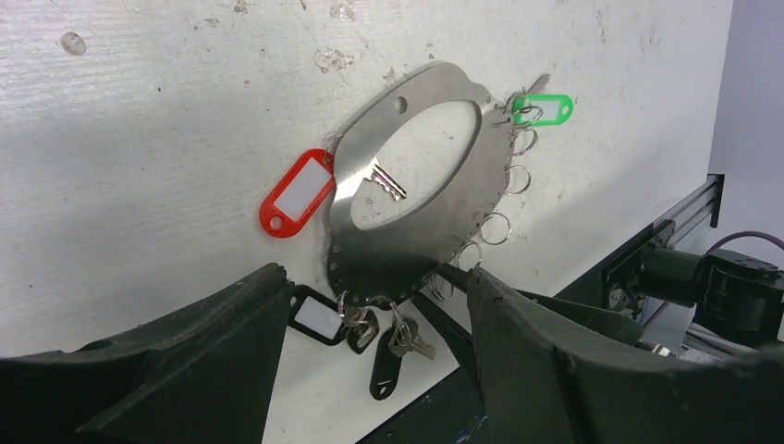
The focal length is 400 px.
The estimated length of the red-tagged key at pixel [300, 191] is 4.8 centimeters.
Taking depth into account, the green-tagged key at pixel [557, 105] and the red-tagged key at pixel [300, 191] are 22.9 centimeters apart.
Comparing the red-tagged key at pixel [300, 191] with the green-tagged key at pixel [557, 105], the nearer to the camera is the red-tagged key.
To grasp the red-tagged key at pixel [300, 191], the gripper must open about 2.2 centimeters.
